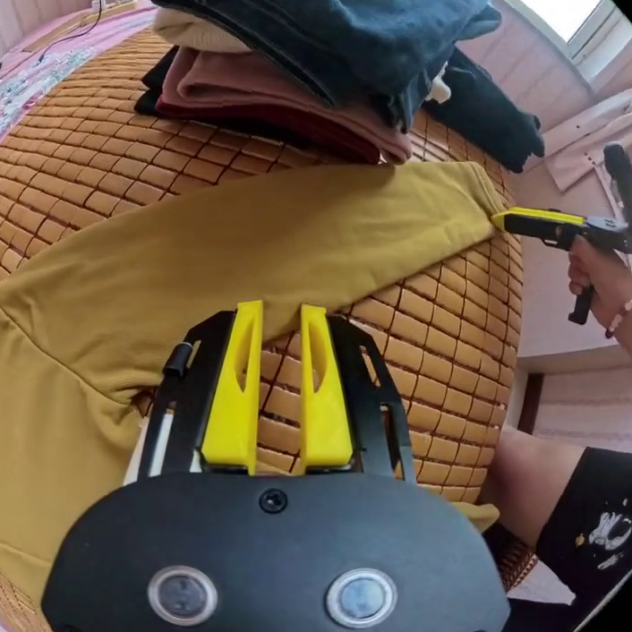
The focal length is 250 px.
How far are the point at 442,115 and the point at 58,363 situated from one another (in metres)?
0.60

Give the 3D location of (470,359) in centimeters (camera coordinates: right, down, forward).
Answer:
(15.9, 4.5, 23.3)

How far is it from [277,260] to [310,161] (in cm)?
11.8

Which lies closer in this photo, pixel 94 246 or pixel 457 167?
pixel 94 246

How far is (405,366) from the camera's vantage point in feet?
0.69

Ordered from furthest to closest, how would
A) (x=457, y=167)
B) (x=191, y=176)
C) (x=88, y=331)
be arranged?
1. (x=457, y=167)
2. (x=191, y=176)
3. (x=88, y=331)

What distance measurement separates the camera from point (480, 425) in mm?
225

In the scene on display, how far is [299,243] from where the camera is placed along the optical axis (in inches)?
7.81

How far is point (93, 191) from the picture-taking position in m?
0.16

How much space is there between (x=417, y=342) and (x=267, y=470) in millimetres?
162

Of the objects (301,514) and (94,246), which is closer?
(301,514)

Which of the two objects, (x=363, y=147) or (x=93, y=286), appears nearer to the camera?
(x=93, y=286)

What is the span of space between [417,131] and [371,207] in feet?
0.67

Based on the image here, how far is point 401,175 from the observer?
239 millimetres

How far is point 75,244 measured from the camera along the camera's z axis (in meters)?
0.15

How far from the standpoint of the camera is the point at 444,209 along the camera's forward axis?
25.5 centimetres

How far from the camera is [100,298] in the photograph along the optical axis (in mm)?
151

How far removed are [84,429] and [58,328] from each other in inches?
3.28

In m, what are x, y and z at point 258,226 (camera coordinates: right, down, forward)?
(-0.046, -0.072, 0.192)

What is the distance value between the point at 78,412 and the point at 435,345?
1.002 feet

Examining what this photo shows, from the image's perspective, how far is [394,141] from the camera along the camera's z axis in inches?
7.98

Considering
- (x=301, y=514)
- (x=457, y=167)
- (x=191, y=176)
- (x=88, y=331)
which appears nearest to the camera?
(x=301, y=514)

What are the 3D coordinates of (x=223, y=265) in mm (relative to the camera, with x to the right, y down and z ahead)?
(-70, -38, 180)
